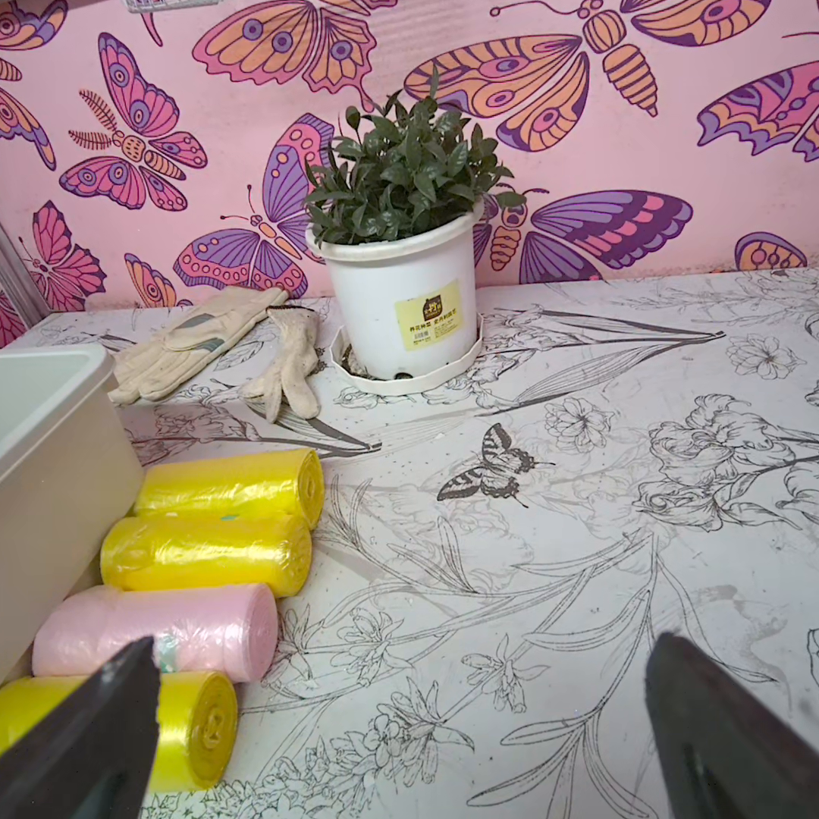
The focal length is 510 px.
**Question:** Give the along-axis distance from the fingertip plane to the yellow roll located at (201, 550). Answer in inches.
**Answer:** 7.3 inches

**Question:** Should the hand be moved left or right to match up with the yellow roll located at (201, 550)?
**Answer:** left

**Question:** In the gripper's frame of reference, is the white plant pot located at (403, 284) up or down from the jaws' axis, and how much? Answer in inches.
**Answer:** down 1.6 inches

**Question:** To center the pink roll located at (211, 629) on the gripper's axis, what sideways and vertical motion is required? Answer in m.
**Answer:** left 0.108 metres / down 0.154 metres

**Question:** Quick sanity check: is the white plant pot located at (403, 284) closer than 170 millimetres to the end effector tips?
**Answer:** no

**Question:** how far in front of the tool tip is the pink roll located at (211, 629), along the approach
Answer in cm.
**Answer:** 13.3 centimetres

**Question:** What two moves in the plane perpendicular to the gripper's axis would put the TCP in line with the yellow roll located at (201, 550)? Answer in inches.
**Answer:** left 5.2 inches / down 5.9 inches

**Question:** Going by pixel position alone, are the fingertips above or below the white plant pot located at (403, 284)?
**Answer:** below

